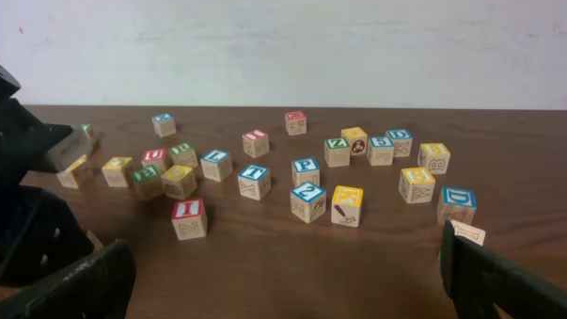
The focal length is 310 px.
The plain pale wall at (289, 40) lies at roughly 56 cm from the camera.
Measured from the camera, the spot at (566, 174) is 40 cm away.
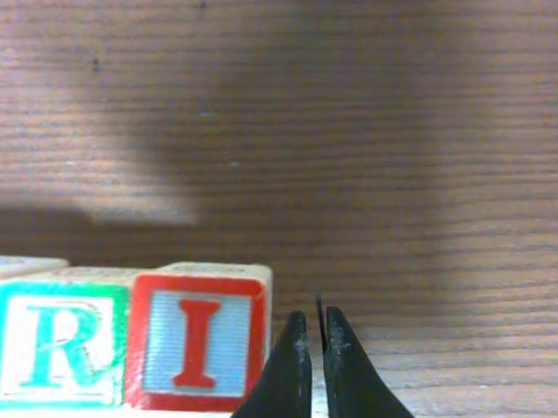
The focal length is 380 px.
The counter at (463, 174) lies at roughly 12 cm from the camera.
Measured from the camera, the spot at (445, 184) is 12 cm away.
